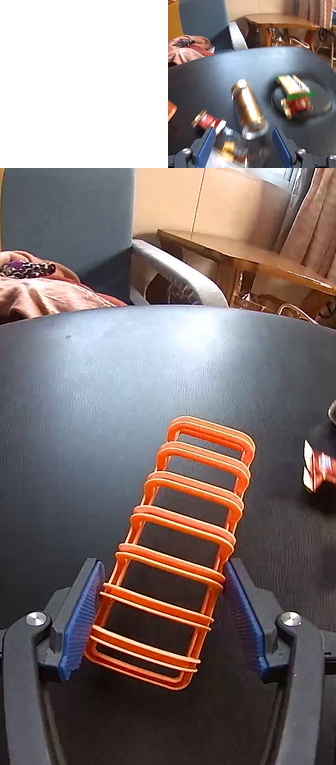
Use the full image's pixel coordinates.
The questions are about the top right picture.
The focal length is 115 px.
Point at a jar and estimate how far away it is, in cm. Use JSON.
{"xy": [248, 109], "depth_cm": 19.2}
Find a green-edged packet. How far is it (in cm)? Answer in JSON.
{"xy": [294, 84], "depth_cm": 23.1}
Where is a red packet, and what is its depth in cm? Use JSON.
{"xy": [208, 121], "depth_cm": 20.8}
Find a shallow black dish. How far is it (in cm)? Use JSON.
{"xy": [322, 102], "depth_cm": 22.9}
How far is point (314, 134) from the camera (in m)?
0.186
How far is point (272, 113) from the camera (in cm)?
23.0
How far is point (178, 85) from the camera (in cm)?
32.7
